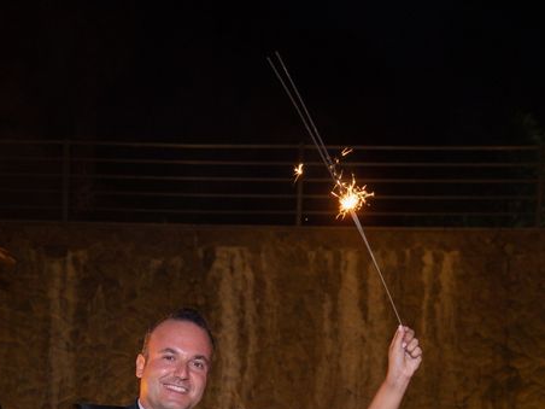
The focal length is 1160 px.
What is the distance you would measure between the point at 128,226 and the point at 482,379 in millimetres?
3505

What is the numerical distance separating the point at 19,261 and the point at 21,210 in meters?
5.14

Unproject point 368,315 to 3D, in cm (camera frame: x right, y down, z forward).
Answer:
(86, 100, 1050)

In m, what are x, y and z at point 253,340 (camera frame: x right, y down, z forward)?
(-0.17, 1.24, 10.59)

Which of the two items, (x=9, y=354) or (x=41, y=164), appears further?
(x=41, y=164)

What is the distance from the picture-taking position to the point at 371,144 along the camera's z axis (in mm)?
17280

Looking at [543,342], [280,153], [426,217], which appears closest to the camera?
[543,342]

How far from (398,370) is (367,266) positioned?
690 centimetres

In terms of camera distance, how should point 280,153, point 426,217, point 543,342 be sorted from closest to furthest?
point 543,342 < point 426,217 < point 280,153

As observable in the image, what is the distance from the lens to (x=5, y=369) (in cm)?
1056

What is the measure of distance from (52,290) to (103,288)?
465mm

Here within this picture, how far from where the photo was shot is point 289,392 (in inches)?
415

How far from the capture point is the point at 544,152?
11.1 metres

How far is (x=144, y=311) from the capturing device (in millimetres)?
10677

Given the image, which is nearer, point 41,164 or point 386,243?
point 386,243

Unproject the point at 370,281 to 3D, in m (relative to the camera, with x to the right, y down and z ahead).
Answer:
(0.89, 0.70, 10.52)

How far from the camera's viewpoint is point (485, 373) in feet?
34.1

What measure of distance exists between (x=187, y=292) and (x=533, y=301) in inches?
123

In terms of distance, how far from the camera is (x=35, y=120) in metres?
15.9

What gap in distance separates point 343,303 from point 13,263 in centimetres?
303

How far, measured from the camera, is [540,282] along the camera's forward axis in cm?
1047

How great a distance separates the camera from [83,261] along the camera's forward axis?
10.8 meters

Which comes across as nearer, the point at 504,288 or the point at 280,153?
the point at 504,288
